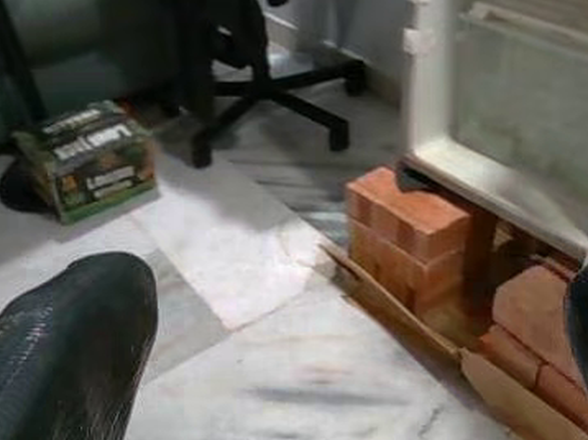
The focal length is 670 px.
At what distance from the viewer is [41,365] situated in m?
0.07

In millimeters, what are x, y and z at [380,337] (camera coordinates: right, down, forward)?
(140, 192, 1076)

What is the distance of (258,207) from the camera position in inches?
54.77

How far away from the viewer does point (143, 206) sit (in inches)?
56.22

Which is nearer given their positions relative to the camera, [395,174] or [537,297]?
[537,297]

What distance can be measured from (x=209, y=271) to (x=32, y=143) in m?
0.46

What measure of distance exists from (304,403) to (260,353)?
124 mm

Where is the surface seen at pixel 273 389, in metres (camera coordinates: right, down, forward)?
(-0.032, 0.260, 1.010)

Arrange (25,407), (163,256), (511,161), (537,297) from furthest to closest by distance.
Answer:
(163,256)
(511,161)
(537,297)
(25,407)

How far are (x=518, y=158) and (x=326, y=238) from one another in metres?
0.41

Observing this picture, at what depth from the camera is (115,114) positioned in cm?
144.4

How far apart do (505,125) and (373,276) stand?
0.33 m

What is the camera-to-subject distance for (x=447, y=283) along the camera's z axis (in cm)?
106.8

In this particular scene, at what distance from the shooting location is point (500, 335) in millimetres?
910

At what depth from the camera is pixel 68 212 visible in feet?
4.50

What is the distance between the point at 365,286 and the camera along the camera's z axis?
112.9cm

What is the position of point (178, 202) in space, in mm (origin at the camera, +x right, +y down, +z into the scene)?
(-243, -34, 1424)

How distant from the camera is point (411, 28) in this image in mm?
985

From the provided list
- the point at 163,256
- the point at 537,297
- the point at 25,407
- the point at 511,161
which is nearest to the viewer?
the point at 25,407

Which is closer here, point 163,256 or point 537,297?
point 537,297

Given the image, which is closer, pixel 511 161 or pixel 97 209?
pixel 511 161

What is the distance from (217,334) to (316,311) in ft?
0.56

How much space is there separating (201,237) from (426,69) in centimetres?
55.6
